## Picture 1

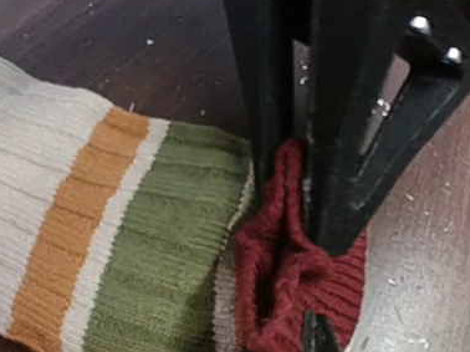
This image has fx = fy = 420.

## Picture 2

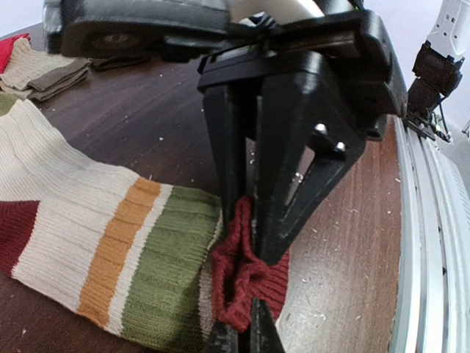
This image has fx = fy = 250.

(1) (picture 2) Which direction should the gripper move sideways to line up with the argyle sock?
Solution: left
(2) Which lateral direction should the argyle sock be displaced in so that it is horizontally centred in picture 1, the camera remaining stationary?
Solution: right
